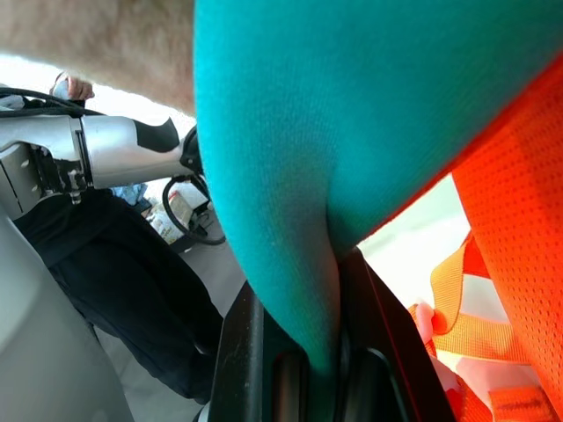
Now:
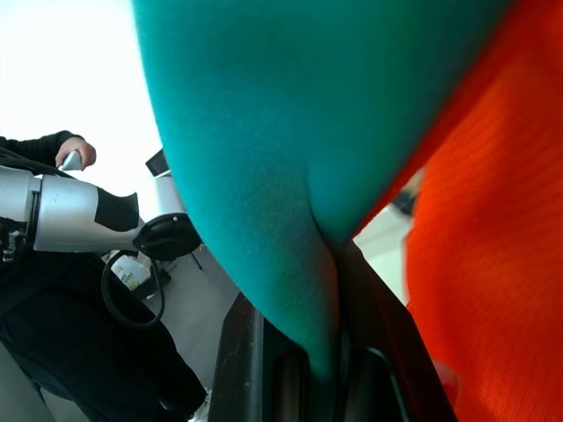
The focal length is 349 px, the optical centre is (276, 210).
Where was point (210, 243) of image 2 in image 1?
moved
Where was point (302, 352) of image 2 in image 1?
on the gripper
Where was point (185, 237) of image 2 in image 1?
hidden
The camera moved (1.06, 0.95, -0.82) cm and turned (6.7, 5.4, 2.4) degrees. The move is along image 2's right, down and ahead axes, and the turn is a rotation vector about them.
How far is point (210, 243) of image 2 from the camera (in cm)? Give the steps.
Match in image 1: it moved, so can't triangulate
Depth by eye ≈ 6.0 cm
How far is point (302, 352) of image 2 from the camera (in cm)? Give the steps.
Match in image 1: it moves with the camera, so can't triangulate
Depth by eye ≈ 6.1 cm
